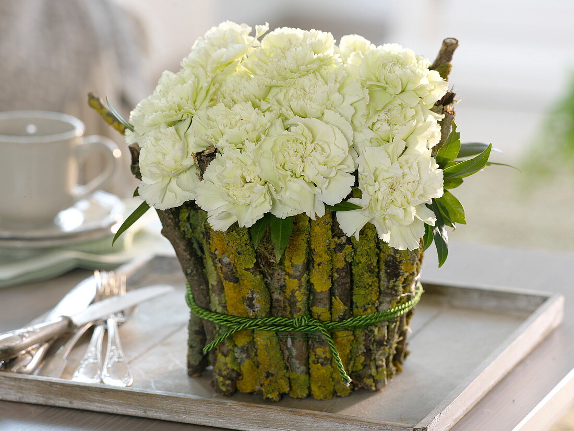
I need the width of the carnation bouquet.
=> 226 mm
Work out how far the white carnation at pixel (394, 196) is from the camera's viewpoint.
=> Around 653 mm.
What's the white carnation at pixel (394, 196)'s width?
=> Roughly 67 mm.
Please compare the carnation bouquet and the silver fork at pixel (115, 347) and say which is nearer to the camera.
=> the carnation bouquet
